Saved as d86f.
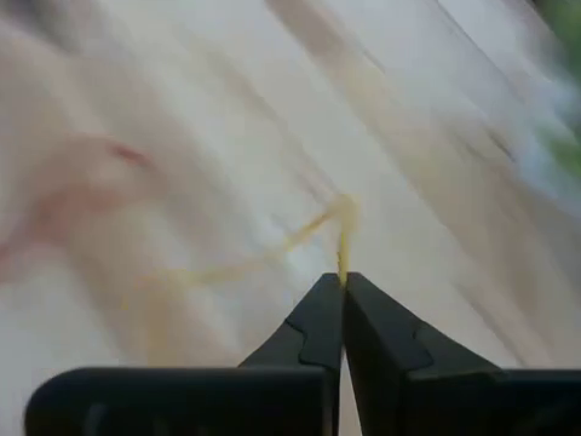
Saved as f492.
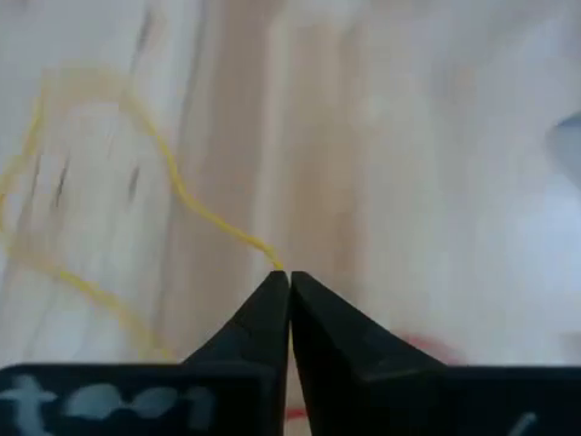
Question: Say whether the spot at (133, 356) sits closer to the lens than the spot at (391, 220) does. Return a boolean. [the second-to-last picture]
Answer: true

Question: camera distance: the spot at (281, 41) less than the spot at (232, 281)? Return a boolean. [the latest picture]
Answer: false

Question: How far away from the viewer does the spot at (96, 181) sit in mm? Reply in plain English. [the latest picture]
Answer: Roughly 143 mm.

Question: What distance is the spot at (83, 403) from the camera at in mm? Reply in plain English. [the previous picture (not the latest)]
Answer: About 36 mm.

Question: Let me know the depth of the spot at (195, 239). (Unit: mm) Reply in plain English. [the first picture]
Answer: Roughly 190 mm from the viewpoint.

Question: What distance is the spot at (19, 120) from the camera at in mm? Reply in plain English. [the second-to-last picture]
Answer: Roughly 191 mm from the viewpoint.

